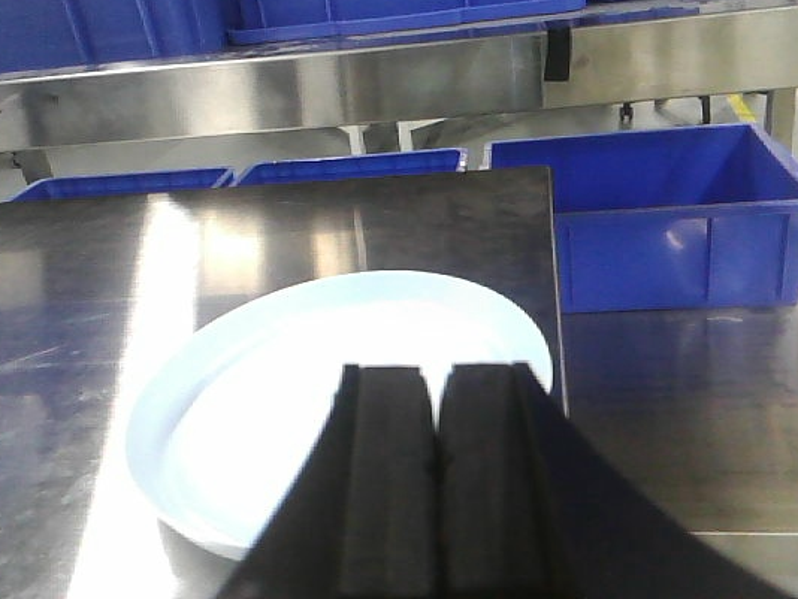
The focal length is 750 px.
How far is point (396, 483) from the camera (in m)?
0.088
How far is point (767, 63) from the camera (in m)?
0.529
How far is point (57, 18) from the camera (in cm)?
67.4
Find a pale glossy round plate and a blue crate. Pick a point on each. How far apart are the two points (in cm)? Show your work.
Pale glossy round plate: at (224, 427), depth ≈ 34.2 cm
Blue crate: at (676, 217), depth ≈ 105.2 cm
Offset in the image plane ≈ 44.7 cm
Depth offset = 105.2 - 34.2 = 71.0 cm
Total distance = √(offset in the image plane² + depth offset²) = √(44.7² + 71.0²) = 83.9 cm
